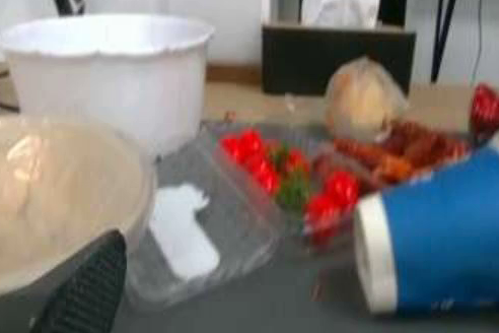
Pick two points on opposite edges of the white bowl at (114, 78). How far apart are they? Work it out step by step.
True span ≈ 18.4 cm
Edges: (9, 63), (203, 92)
Span in pixels = √((203 − 9)² + (92 − 63)²) = 196 px
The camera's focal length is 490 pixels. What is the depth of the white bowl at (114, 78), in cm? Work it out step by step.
Distance = focal length × true span ÷ span in pixels = 490 × 18.4 ÷ 196 = 46.0 cm
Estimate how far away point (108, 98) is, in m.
0.449
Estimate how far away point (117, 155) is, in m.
0.328
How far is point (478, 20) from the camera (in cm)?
285.6
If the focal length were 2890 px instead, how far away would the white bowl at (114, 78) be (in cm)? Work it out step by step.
Distance = focal length × true span ÷ span in pixels = 2890 × 18.4 ÷ 196 = 271.3 cm
